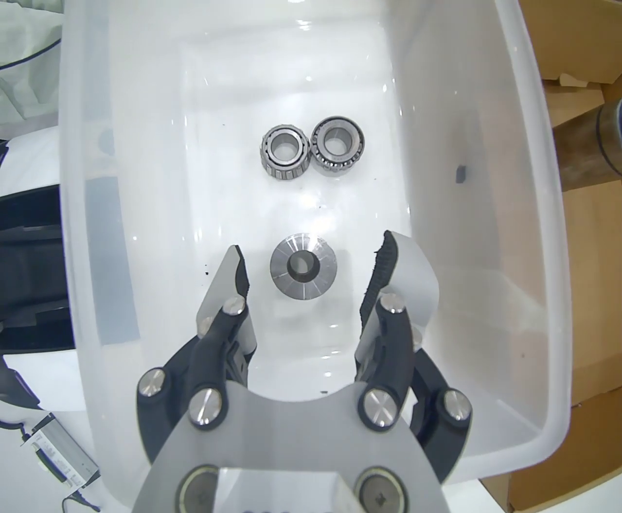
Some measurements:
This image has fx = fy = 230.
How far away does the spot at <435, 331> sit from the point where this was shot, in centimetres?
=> 17.2 cm
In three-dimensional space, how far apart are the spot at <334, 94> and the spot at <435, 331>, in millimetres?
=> 198 mm
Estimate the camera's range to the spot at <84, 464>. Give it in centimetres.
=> 36.0 cm
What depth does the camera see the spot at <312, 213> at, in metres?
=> 0.181 m
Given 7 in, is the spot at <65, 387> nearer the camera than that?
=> no
